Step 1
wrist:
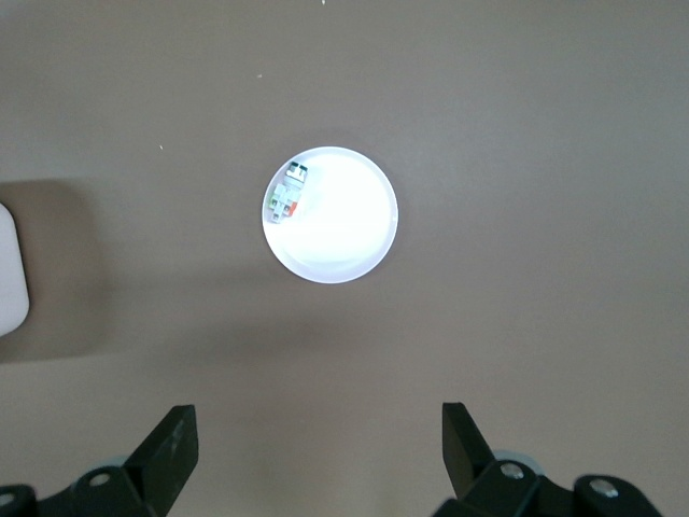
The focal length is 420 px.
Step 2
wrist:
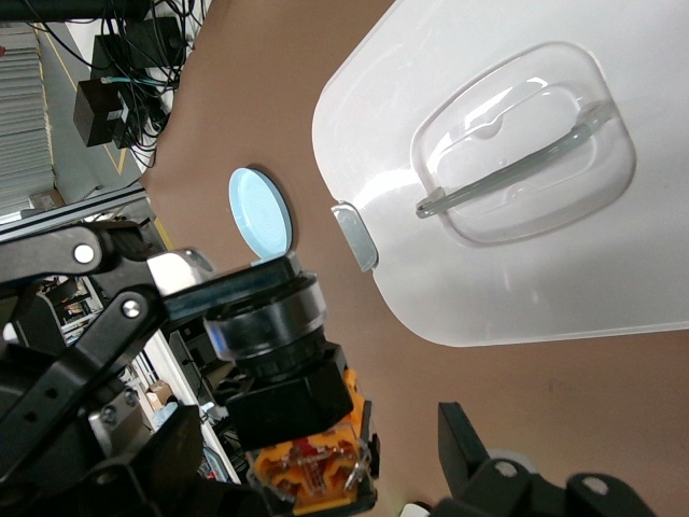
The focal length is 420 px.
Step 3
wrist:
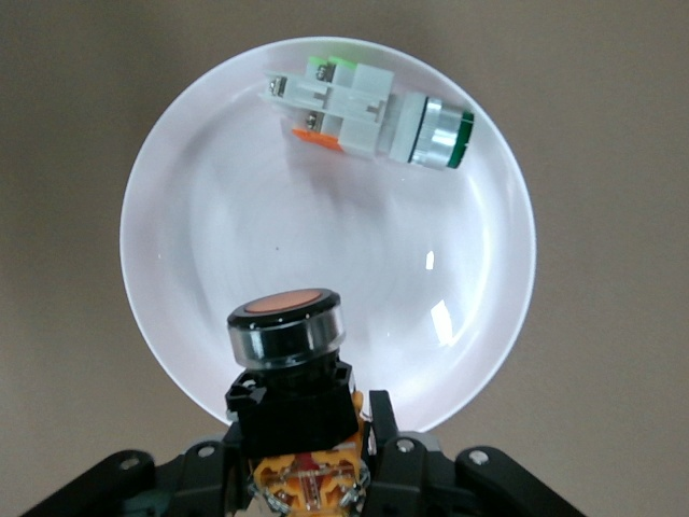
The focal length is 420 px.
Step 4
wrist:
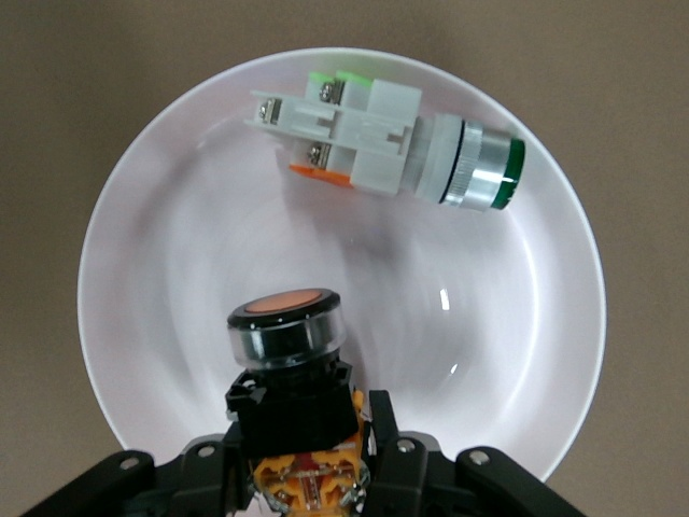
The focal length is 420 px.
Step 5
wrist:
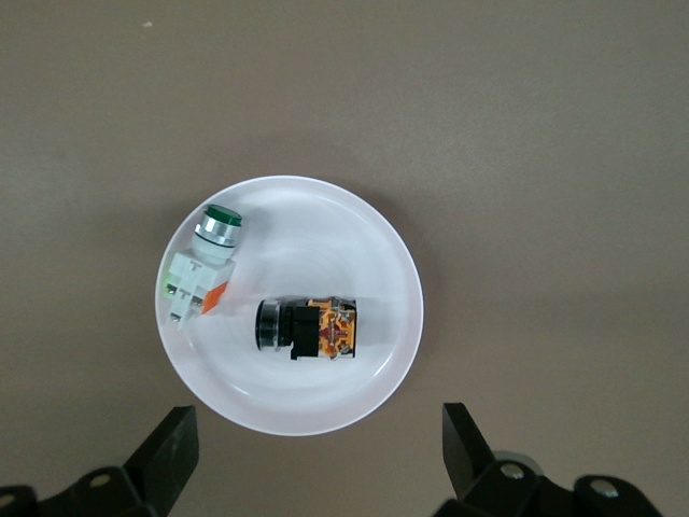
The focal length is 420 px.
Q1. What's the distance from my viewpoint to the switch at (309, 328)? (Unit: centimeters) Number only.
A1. 27.4

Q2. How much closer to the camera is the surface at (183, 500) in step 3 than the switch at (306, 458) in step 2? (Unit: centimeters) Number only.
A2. 2.7

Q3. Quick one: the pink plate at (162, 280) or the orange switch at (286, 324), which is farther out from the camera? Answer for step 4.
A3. pink plate

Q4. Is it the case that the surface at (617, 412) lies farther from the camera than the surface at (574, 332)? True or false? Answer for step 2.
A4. true

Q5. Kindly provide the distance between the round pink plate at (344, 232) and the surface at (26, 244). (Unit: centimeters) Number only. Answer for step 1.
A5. 45.7

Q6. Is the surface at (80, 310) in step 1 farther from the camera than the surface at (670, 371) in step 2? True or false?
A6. true

